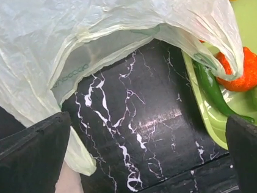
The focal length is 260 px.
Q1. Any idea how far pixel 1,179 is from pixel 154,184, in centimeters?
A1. Roughly 42.8 cm.

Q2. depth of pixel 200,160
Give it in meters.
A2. It's about 0.484 m away.

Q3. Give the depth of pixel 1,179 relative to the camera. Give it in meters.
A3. That's 0.087 m.

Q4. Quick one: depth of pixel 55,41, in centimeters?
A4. I'd say 32.1 cm.

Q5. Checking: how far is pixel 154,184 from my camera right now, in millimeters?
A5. Looks like 484 mm.

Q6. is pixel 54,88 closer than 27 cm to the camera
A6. no

